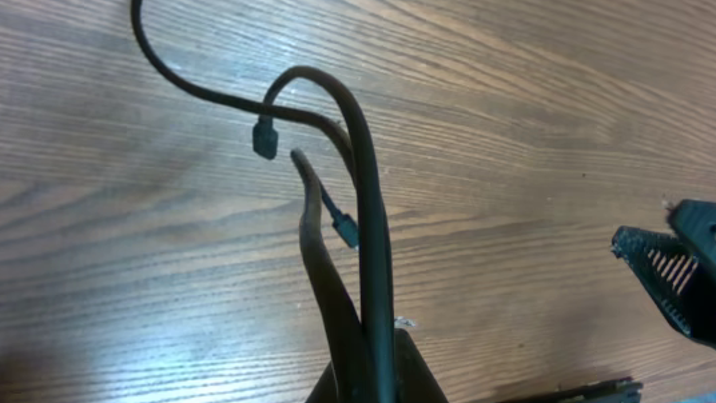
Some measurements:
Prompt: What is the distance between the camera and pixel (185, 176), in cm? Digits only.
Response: 29.4

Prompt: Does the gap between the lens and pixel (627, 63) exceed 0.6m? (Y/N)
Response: N

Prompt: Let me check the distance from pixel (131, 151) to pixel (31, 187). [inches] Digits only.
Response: 2.2

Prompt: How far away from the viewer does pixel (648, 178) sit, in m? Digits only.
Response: 0.505

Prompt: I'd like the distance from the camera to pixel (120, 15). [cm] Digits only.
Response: 26.3

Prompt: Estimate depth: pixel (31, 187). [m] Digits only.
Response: 0.261

